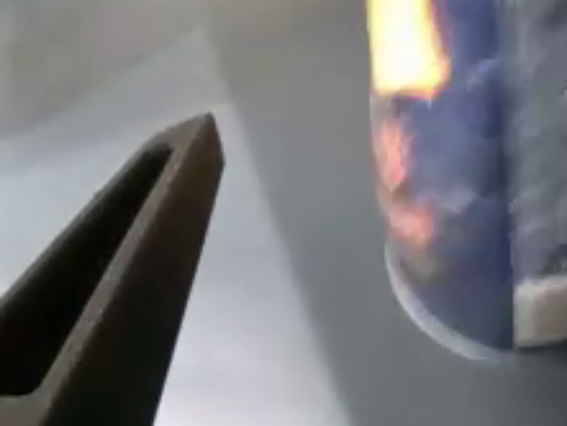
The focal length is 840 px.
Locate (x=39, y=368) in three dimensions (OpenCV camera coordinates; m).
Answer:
(-0.023, 0.015, 0.092)

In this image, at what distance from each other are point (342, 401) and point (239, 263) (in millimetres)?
51

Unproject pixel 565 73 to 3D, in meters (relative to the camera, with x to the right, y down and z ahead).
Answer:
(0.045, -0.023, 0.129)

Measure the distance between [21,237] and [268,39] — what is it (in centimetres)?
9.6

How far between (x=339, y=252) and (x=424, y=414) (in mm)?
52

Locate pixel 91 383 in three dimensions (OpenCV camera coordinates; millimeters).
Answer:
(-18, 17, 90)

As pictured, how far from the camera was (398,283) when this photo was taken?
0.217 metres

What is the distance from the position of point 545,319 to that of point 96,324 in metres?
0.128

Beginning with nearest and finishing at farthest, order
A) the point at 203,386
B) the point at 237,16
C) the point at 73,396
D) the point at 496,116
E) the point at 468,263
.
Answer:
the point at 73,396
the point at 496,116
the point at 468,263
the point at 203,386
the point at 237,16

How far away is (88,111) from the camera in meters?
0.285

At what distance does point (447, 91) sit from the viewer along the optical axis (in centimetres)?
14.3

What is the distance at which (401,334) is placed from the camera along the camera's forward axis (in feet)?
0.727

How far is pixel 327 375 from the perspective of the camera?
0.221m

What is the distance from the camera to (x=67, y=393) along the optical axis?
0.085 meters

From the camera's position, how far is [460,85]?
0.457 feet

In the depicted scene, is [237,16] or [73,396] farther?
[237,16]

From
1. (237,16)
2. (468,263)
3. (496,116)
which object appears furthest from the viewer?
(237,16)

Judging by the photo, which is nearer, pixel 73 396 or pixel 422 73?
pixel 73 396

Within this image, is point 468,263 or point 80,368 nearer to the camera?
point 80,368

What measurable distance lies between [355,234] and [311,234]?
13 mm

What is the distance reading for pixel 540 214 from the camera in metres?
0.159

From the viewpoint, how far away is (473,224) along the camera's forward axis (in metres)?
0.167

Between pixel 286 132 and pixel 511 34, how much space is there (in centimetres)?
14.2
